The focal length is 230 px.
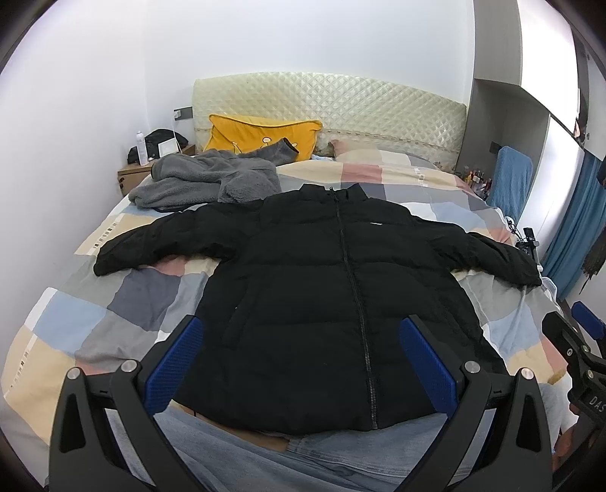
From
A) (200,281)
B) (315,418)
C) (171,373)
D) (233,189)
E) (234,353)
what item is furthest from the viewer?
(233,189)

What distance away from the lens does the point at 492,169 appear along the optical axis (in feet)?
4.006

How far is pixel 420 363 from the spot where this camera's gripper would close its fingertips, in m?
0.072

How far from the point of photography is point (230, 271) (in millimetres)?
475

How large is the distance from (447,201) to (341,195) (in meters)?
0.502

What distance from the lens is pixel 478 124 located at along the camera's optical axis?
1.048 metres

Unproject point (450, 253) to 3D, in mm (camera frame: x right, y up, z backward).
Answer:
(388, -11, -512)

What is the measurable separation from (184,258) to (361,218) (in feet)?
1.548

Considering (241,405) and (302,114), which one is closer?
(241,405)

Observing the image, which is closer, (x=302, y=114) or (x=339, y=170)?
(x=339, y=170)

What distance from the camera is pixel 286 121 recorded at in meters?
1.139

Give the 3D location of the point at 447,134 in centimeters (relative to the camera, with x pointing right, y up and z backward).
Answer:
(92.9, 72.4, -112.3)

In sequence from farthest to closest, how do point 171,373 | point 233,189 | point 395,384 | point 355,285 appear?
point 233,189
point 355,285
point 395,384
point 171,373

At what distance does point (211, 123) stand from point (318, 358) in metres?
1.400

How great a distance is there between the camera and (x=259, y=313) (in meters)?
0.366

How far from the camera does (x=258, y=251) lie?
0.513 meters

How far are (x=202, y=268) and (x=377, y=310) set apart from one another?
379mm

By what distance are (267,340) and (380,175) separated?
2.811 feet

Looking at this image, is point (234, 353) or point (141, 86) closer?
point (234, 353)

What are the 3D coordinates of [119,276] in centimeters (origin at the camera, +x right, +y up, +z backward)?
(-46.0, -7.0, -46.2)

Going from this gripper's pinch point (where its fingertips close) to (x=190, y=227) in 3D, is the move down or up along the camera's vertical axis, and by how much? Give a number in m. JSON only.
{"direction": "up", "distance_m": 0.089}

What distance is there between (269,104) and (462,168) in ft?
4.357

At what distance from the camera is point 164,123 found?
50.61 inches

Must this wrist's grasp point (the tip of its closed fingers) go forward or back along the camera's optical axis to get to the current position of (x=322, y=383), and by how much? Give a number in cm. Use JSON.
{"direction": "forward", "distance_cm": 13.5}

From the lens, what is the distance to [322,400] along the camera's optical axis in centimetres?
24.5

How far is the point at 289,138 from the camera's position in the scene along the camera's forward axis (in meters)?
1.106

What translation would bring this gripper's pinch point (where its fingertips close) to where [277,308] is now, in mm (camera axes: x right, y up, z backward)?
(-37, -62, -244)
